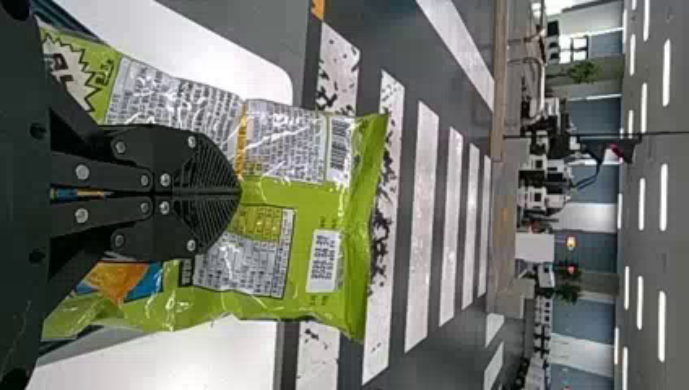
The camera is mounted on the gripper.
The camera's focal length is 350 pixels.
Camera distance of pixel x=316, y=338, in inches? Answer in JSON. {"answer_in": 78.5}
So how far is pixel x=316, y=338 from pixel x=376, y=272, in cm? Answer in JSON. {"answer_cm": 75.0}
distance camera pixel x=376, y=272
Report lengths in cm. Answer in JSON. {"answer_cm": 258.2}
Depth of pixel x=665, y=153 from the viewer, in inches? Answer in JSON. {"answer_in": 259.0}
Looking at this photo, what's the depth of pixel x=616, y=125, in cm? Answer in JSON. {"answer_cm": 1176.4}
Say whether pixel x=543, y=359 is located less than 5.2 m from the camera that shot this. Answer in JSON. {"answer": false}
